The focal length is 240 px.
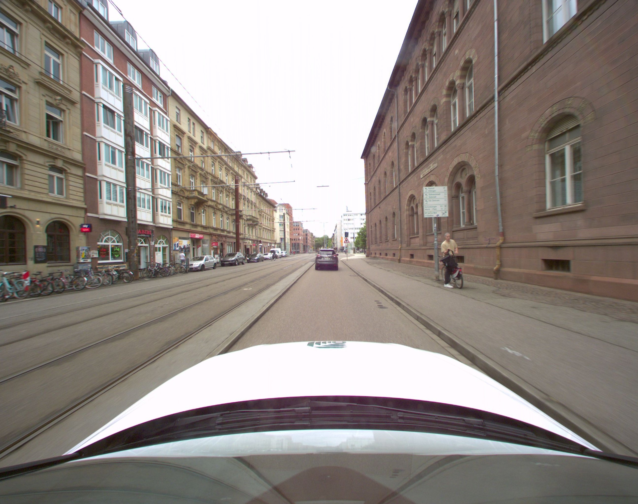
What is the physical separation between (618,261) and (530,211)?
2.96m

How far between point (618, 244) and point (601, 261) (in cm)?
53

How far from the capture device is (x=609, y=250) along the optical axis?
18.9ft

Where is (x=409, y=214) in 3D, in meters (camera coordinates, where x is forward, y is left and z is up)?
(20.45, -7.38, 3.01)

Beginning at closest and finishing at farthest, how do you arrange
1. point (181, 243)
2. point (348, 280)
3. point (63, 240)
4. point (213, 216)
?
point (348, 280) < point (63, 240) < point (181, 243) < point (213, 216)

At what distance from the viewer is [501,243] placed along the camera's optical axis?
9292 mm

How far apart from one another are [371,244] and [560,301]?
31.9 m

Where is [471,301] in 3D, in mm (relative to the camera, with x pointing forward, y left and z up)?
(5793, -3597, -1208)

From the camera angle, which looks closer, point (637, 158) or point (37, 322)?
point (37, 322)

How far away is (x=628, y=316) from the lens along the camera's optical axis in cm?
423

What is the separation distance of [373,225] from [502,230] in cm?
2664

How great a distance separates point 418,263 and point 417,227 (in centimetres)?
322

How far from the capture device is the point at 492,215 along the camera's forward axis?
32.5 ft

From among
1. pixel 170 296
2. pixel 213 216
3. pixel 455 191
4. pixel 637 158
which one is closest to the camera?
pixel 637 158

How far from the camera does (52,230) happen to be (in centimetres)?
1457

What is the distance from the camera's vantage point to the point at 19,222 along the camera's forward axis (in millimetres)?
15406

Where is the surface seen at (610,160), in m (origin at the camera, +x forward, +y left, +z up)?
(5.80, -6.96, 2.17)

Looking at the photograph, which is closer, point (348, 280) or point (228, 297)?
point (228, 297)

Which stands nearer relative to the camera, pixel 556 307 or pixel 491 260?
pixel 556 307

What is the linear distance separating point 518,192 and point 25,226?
24.0m

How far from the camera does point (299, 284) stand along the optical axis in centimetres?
1020

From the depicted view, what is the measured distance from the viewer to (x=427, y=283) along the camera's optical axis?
8.93m

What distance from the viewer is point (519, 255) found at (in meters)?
8.44
